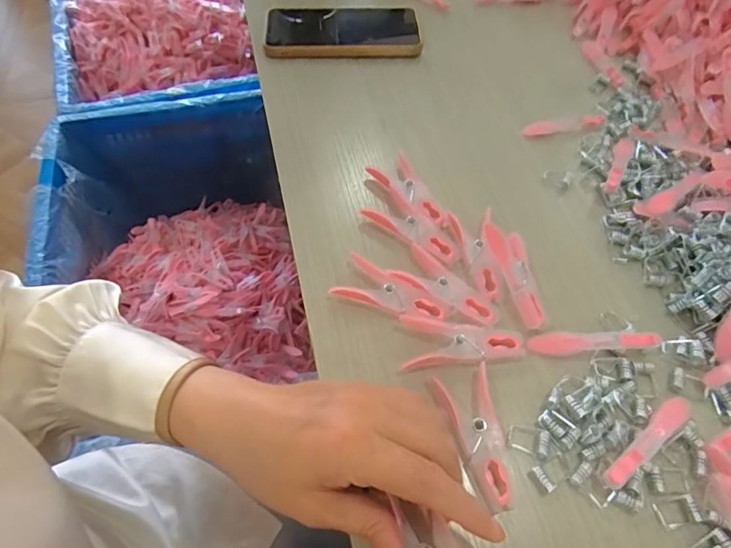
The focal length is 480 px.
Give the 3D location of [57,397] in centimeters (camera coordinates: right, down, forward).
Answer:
(-18.2, 7.3, 28.4)

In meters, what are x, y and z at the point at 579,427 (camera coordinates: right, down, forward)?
(0.125, 0.090, 0.280)

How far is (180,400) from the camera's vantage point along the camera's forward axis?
0.26 m

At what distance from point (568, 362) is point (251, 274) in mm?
647

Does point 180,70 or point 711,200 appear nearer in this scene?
point 711,200

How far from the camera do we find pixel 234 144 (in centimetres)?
101.9

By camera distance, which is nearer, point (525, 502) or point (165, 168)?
point (525, 502)

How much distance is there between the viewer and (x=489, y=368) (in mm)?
304

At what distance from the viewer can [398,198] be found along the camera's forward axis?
1.207 ft

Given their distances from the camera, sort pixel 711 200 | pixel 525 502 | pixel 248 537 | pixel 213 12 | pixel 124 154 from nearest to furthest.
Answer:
pixel 525 502 < pixel 711 200 < pixel 248 537 < pixel 124 154 < pixel 213 12

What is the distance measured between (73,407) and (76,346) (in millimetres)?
36

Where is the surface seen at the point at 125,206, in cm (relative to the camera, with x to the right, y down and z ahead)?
(-48.5, -13.7, 96.9)

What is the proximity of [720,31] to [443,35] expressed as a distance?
0.27 m

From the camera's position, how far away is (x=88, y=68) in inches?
40.62

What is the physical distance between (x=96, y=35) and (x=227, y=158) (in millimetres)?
416

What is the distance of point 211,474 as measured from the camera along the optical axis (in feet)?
1.42

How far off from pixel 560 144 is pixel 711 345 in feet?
0.66

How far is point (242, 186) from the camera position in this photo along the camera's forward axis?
3.553 ft

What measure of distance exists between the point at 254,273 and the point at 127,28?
64.5cm

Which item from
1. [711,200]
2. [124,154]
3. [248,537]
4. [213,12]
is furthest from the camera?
[213,12]

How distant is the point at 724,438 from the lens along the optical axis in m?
0.28

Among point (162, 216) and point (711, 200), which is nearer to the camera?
point (711, 200)

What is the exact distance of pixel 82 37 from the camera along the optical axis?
1.05 metres
